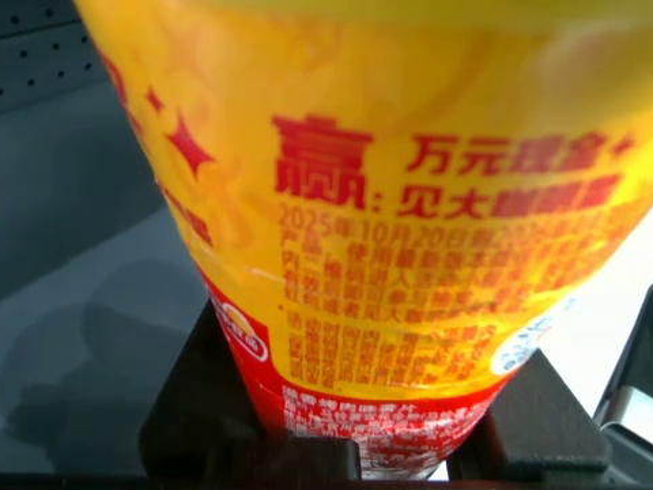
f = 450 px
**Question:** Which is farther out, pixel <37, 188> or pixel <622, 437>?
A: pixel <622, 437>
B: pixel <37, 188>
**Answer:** A

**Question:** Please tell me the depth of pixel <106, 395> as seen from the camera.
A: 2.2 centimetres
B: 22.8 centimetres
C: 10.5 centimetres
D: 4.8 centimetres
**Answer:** B

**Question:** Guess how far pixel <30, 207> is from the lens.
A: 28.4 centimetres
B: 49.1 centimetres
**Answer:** A

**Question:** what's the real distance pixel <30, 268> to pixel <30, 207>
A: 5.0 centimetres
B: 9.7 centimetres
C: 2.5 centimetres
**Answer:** A

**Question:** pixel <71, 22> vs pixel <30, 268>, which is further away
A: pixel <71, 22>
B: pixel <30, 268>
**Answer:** A

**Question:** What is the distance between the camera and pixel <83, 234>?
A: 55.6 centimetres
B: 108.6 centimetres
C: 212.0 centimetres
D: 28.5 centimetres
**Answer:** D

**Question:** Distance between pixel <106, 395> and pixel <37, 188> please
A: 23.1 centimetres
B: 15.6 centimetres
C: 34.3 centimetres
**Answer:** B

